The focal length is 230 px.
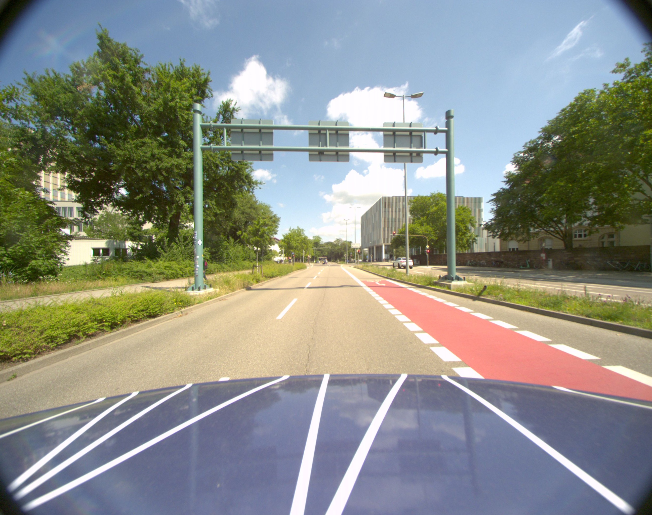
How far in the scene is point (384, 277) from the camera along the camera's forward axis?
1644 cm

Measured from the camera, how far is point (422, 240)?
4645 cm

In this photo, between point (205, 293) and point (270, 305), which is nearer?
point (270, 305)

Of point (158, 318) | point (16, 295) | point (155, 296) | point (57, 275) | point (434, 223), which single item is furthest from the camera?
point (434, 223)

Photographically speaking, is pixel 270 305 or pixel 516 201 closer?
pixel 270 305

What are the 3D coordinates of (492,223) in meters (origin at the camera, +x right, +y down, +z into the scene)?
(21.10, -4.64, 29.21)

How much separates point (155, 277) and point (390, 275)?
15072mm

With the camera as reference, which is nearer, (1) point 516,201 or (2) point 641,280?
(2) point 641,280

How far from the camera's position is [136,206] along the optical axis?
2180 centimetres

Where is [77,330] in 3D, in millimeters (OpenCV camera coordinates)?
(-4727, 1320, 4326)

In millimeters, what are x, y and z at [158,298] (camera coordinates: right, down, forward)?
(-5000, 1140, 6771)

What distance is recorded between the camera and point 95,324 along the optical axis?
15.6 ft

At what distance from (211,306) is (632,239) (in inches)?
1636

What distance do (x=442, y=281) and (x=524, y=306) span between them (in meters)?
4.12

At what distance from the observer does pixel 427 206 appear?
50496 millimetres

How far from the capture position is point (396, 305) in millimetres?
7728

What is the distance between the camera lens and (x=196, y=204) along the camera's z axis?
30.0 ft

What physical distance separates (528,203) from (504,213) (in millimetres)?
3028

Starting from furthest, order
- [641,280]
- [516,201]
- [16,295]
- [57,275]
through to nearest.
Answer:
1. [516,201]
2. [641,280]
3. [57,275]
4. [16,295]

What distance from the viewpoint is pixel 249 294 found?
11.4 metres

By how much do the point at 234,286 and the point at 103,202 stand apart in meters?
18.7

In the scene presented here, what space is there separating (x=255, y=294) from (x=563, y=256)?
3190 cm

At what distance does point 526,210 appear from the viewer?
23.8m
